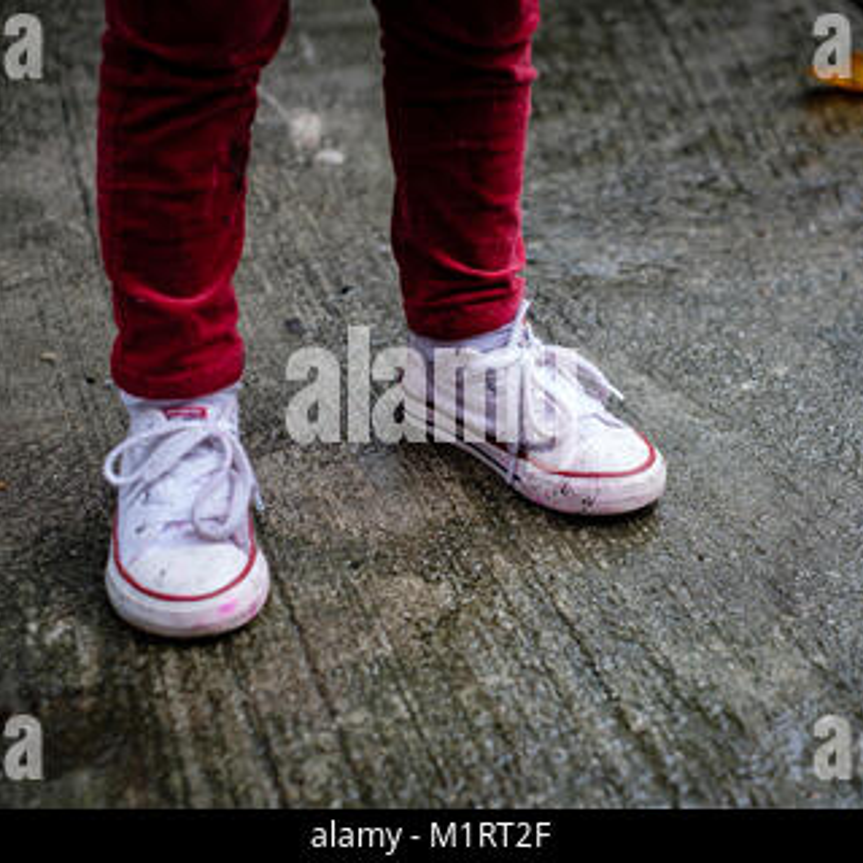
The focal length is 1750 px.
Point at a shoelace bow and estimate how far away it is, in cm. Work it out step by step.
Position in the image: (551, 381)
Edges: (513, 324), (573, 443)
Size in the image = √((573 − 513)² + (443 − 324)²) = 133 px
Real size ≈ 6.5 cm
Depth = focal length × real size / size in the image = 1750 × 6.5 / 133 = 85.5 cm
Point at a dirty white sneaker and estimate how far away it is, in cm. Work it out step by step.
Position in the image: (532, 422)
Edges: (408, 354), (662, 492)
Size in the image = √((662 − 408)² + (492 − 354)²) = 289 px
Real size ≈ 13.9 cm
Depth = focal length × real size / size in the image = 1750 × 13.9 / 289 = 84.2 cm
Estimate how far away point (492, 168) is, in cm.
79.6
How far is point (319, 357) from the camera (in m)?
0.951
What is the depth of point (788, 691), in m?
0.762
